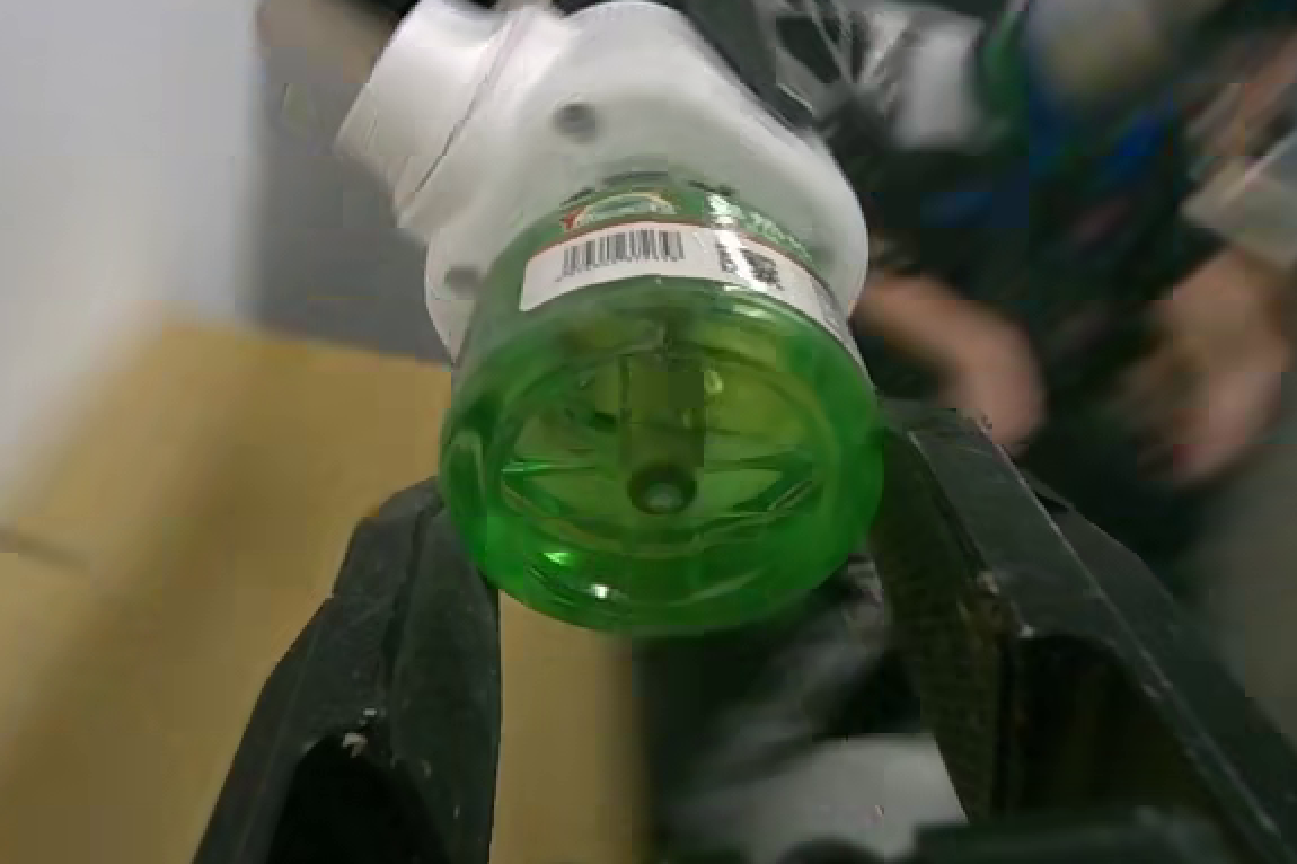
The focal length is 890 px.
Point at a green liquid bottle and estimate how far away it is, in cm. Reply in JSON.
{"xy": [664, 452], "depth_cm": 8.6}
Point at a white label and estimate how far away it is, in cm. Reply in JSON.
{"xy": [648, 249], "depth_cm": 8.7}
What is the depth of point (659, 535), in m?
0.090
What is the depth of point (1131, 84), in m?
0.316
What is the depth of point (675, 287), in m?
0.079
